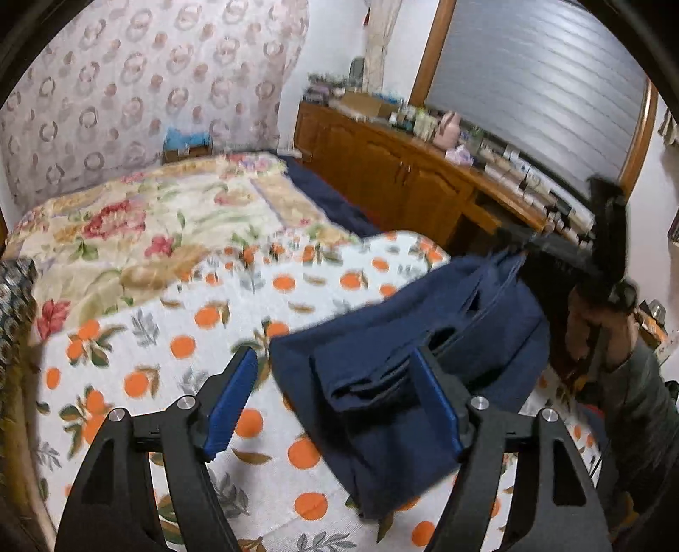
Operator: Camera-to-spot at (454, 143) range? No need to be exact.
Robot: 1205 mm.
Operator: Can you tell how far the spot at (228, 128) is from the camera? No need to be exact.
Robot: 1470 mm.
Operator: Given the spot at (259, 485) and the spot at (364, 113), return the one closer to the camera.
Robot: The spot at (259, 485).
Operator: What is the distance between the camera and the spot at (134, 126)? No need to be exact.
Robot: 1050 mm.
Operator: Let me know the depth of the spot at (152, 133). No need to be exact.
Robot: 1168 mm.
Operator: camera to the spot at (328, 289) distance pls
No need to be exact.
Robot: 243 mm.
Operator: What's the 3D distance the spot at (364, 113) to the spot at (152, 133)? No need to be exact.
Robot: 1363 mm.
